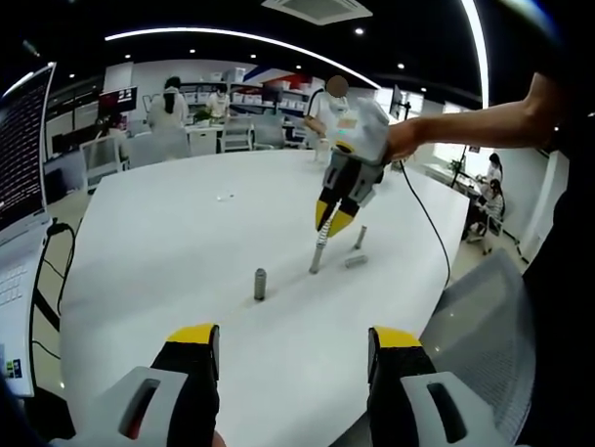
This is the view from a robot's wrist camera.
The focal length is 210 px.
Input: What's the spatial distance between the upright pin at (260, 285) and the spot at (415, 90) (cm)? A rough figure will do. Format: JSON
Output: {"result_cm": 658}
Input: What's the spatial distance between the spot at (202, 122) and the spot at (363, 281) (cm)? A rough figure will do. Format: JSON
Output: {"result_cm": 374}
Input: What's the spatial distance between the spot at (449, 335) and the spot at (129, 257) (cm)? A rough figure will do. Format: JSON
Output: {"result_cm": 63}
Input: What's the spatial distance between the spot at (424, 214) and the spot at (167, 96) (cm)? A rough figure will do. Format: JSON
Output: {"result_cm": 265}
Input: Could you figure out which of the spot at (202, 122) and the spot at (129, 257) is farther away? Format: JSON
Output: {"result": "spot at (202, 122)"}
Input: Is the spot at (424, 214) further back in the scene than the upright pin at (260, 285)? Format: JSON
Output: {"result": true}
